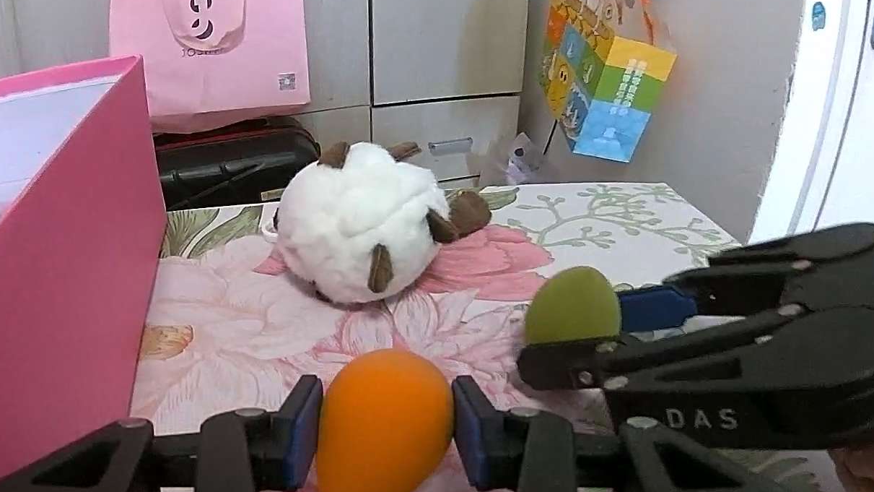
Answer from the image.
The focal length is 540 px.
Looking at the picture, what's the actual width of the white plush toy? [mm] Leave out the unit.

79

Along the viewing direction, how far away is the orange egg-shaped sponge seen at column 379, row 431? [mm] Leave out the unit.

134

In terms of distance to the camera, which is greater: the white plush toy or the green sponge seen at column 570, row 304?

white plush toy

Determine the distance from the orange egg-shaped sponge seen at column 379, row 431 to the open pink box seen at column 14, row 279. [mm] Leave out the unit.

101

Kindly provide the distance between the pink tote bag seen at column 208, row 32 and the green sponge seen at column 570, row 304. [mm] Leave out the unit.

734

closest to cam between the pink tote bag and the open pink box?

open pink box

